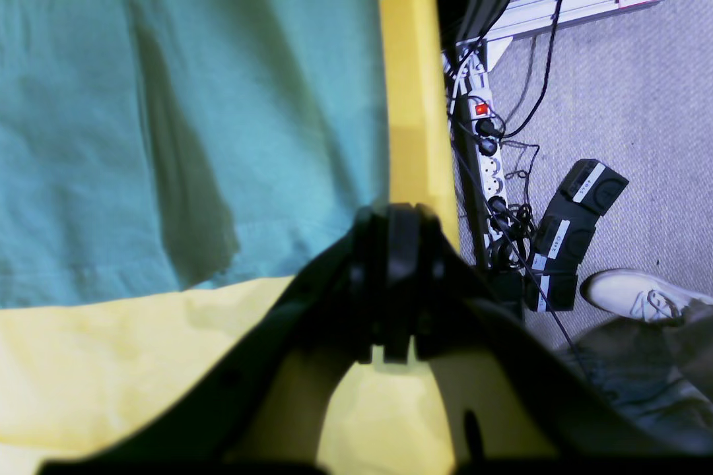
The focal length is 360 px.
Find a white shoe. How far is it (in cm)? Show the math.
Position in the image: (640, 297)
Edge pixels: (643, 320), (656, 277)
Size in the image = sqrt((656 - 643)^2 + (320 - 277)^2) = 45 px
Physical size: about 11.2 cm
Distance from the camera = focal length * physical size / size in the image = 360 * 11.2 / 45 = 89.6 cm
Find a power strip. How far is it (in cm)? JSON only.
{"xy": [490, 167], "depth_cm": 83.9}
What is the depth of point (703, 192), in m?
0.853
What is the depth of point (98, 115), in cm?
14.6
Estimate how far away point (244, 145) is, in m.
0.137
